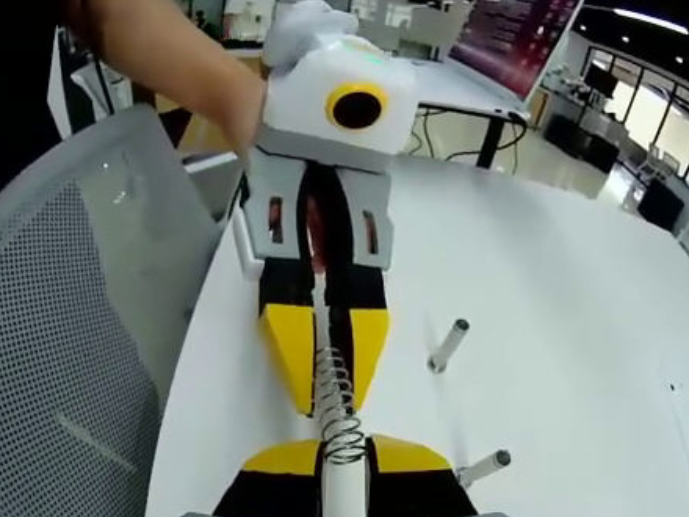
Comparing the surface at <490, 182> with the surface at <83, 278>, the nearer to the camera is the surface at <83, 278>.
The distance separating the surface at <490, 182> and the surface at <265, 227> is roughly 52.6 centimetres.
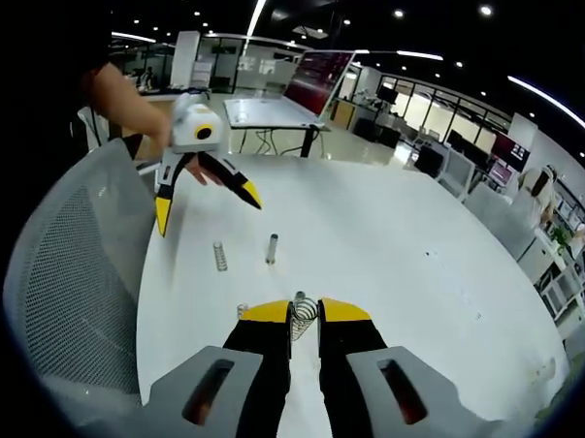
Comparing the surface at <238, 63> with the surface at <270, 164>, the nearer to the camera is the surface at <270, 164>.
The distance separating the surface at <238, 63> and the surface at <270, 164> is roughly 535.7 centimetres.
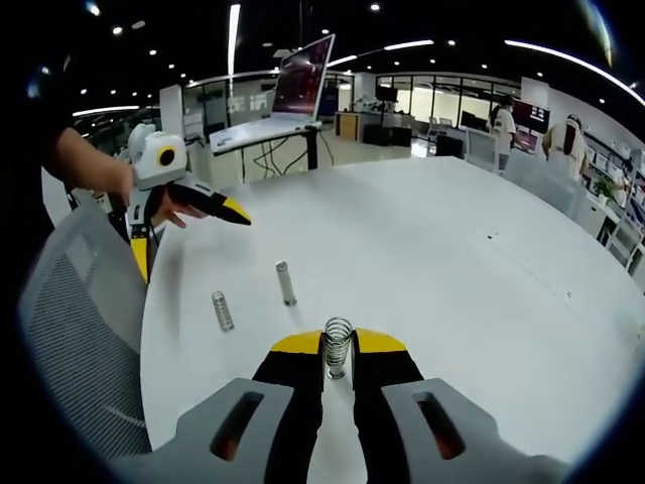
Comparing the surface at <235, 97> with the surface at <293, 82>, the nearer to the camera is the surface at <293, 82>.
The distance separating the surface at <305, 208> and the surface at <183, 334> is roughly 31.7 centimetres.
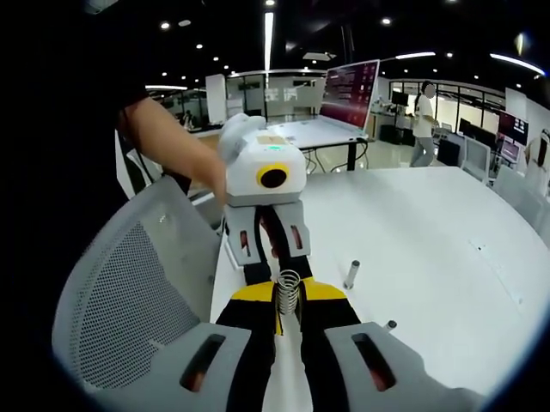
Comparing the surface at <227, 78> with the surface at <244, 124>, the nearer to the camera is the surface at <244, 124>.
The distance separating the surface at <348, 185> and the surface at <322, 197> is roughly 11.6 centimetres.
